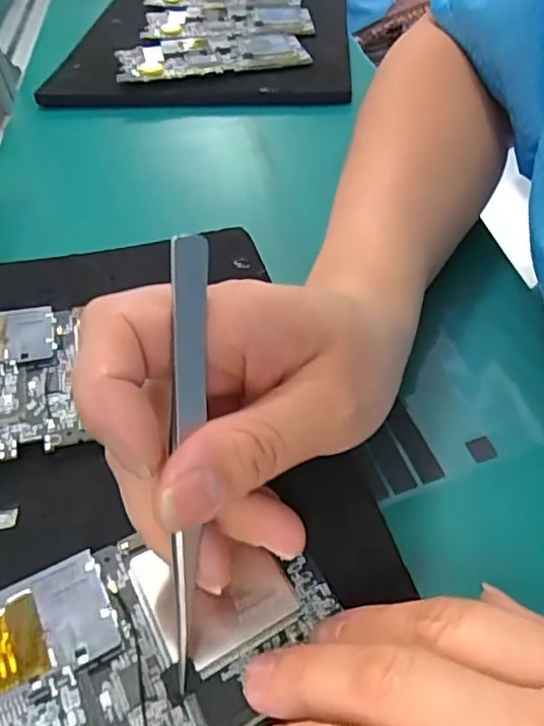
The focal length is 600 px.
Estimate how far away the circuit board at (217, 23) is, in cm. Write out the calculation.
Edges: (145, 24), (312, 21)
True size ≈ 16.5 cm
Size in the image = √((312 − 145)² + (24 − 21)²) = 167 px
Distance = focal length × true size / size in the image = 600 × 16.5 / 167 = 59.3 cm
